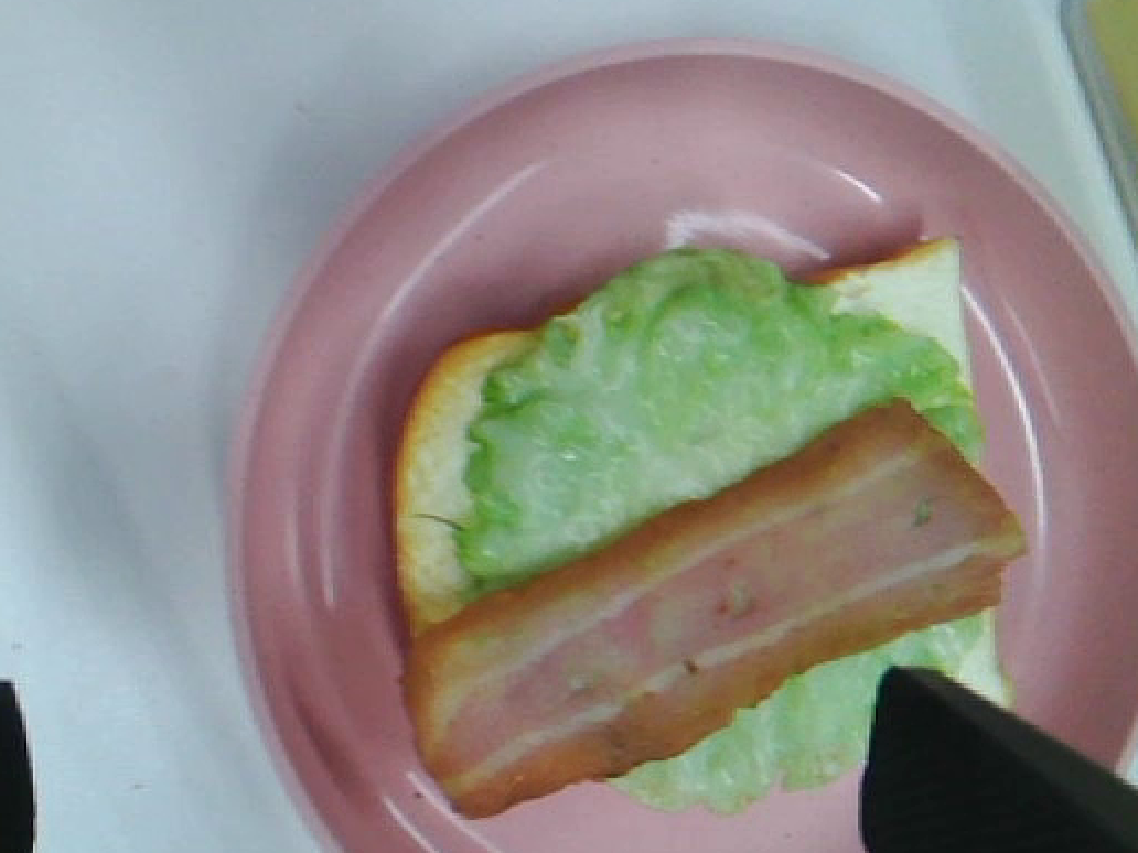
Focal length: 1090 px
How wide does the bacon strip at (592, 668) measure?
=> 0.042 m.
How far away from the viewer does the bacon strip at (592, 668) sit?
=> 0.218 m.
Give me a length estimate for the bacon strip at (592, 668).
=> 0.126 m.
